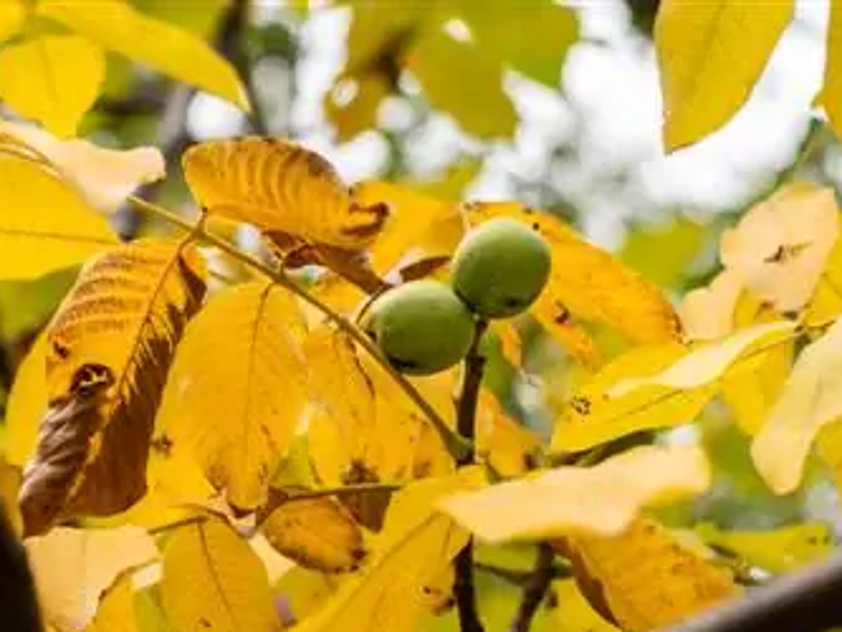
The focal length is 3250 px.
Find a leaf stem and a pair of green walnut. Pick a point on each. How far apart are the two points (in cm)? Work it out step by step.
Leaf stem: pixel (329, 314), depth ≈ 134.2 cm
Pair of green walnut: pixel (456, 307), depth ≈ 134.8 cm
Difference across the image ≈ 5.2 cm
Depth difference = 134.8 − 134.2 = 0.6 cm
Distance = √(difference across the image² + depth difference²) = √(5.2² + 0.6²) = 5.2 cm
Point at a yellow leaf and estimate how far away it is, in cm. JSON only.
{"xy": [107, 380], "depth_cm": 131.3}
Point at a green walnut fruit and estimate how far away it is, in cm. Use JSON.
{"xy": [421, 327], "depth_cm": 133.8}
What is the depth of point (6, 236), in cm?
135.3
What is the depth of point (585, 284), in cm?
145.8
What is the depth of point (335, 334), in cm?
138.0
